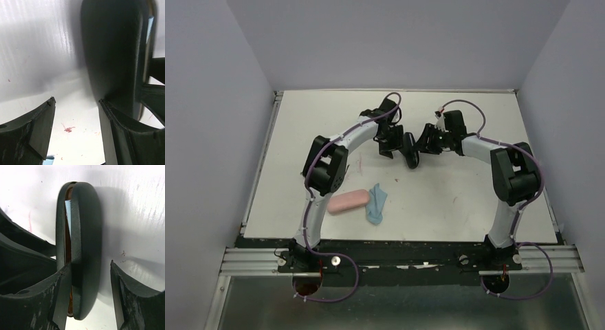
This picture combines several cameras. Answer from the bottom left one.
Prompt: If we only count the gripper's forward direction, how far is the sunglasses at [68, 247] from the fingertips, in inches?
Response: Around 0.5 inches forward.

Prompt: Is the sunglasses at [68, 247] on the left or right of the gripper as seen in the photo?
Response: Left!

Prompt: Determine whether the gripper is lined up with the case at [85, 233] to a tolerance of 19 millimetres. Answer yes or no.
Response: No

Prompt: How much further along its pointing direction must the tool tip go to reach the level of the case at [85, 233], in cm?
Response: It's 1.8 centimetres.

